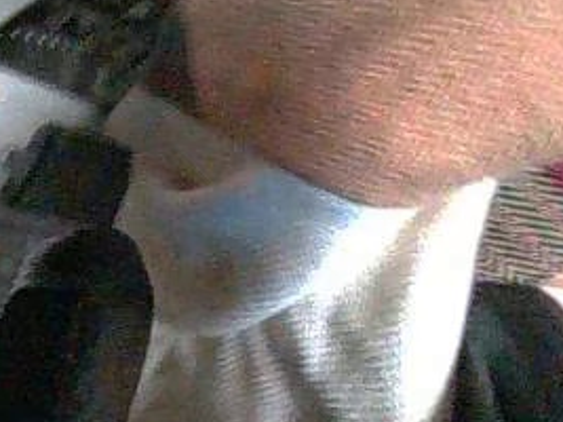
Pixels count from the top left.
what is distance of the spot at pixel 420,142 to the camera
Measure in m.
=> Looks like 0.067 meters.
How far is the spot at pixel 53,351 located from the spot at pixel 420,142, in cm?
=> Close to 3.4 centimeters.
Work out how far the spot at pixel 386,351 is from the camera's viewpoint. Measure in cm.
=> Roughly 7.9 centimeters.
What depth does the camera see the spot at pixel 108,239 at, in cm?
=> Somewhere near 8.5 centimeters.
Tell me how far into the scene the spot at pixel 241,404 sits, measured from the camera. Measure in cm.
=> The camera is 8.8 centimeters from the spot at pixel 241,404.
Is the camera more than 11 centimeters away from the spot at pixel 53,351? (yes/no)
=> No
